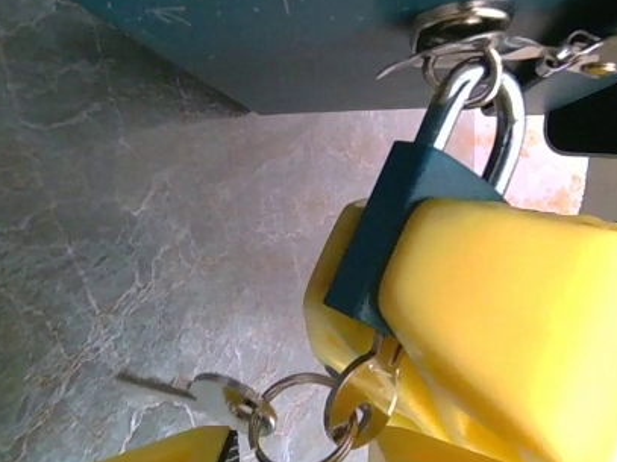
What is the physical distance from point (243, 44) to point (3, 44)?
3.6 cm

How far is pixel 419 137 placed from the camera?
3.07 inches

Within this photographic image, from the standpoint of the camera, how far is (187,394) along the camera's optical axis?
13.2 cm

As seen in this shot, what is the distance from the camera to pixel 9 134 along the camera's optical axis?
0.090 m

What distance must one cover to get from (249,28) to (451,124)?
3.1 centimetres

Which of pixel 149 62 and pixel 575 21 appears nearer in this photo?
pixel 575 21

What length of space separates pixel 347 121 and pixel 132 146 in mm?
133

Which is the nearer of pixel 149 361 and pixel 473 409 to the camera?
pixel 473 409

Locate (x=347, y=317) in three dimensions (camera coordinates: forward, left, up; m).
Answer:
(0.081, -0.005, -0.012)

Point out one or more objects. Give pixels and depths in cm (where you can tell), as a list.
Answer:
- padlock (399, 218): 7.4 cm
- key (379, 385): 8.2 cm
- ring (303, 433)
- hasp (463, 23): 7.3 cm

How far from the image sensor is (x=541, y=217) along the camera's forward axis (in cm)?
7.2

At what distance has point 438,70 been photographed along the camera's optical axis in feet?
0.281

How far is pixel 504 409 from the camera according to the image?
0.069 meters

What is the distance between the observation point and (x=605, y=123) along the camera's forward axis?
0.143 meters

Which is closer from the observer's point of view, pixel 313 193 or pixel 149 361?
pixel 149 361

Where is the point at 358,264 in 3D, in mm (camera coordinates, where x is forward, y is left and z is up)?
(76, -6, -4)

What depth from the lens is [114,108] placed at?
11.1 centimetres

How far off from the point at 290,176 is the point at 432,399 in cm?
11.6
